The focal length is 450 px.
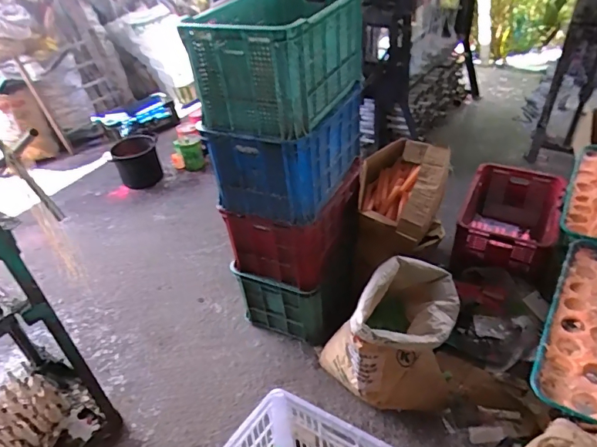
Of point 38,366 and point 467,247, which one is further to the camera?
point 467,247

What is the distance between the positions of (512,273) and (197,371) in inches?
46.27

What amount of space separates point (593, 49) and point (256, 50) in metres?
1.842

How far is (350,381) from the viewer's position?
131.5 centimetres

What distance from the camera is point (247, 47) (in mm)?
1084

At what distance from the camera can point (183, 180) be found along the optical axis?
2.275 meters

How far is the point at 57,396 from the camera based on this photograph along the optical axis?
4.559 feet

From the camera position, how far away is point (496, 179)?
198.4 cm

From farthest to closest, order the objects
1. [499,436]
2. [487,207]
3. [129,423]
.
[487,207] > [129,423] > [499,436]

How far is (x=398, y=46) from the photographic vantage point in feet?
7.410

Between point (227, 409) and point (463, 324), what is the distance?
880mm

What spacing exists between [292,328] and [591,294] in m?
0.971

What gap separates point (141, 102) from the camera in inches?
105.43

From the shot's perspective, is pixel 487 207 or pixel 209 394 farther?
pixel 487 207

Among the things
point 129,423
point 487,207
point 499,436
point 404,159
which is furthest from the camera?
point 487,207

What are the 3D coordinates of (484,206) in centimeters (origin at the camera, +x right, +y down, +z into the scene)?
(85.1, -7.9, 205.0)

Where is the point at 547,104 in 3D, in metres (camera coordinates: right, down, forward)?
(1.302, -0.624, 2.347)

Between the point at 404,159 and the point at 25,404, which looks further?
the point at 404,159

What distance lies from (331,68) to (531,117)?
1.721 meters

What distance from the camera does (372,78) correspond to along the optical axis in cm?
229.8

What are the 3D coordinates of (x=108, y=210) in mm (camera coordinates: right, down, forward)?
(-913, -61, 2154)

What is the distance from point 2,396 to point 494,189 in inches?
79.07

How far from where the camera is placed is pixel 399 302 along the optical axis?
1.376 meters
